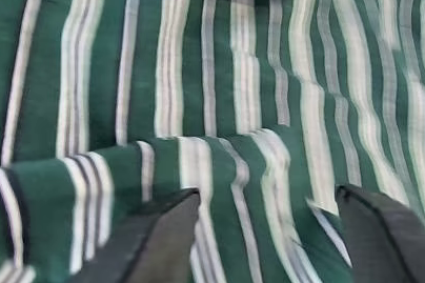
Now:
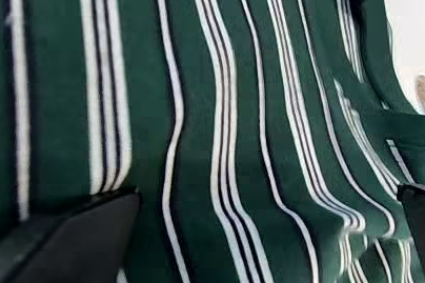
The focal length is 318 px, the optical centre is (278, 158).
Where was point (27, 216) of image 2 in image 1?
on the gripper
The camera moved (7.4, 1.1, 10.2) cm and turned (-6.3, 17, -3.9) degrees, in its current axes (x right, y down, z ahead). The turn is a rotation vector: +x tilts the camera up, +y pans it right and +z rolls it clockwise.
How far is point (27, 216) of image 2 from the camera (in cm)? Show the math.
Match in image 1: it moves with the camera, so can't triangulate
Depth by eye: about 7.4 cm
